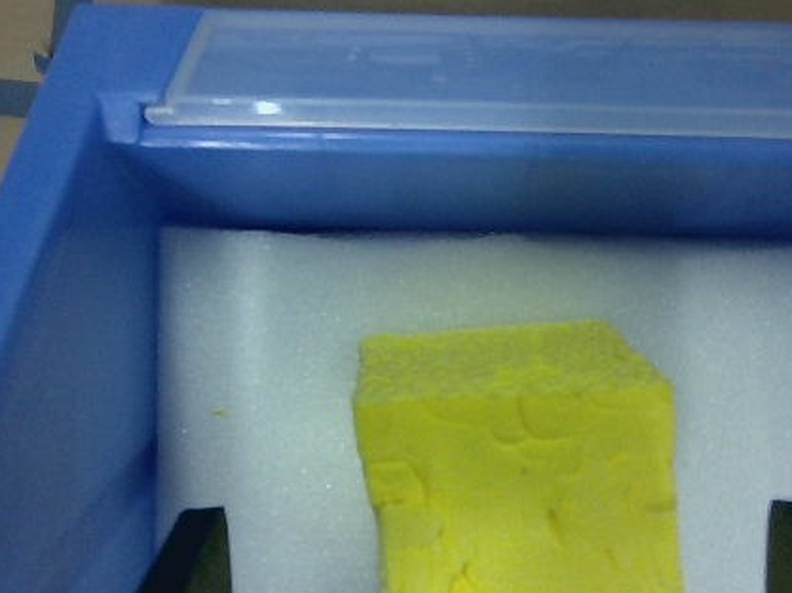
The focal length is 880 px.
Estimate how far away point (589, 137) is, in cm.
18.0
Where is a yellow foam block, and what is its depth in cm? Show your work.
Position in the image: (517, 445)
Edge pixels: (377, 510), (673, 490)
Size in pixels = sqrt((673 - 377)^2 + (510 - 490)^2) = 297 px
True size ≈ 5.3 cm
Depth = focal length * true size / size in pixels = 880 * 5.3 / 297 = 15.7 cm
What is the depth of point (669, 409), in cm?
15.6
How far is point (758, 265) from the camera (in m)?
0.22
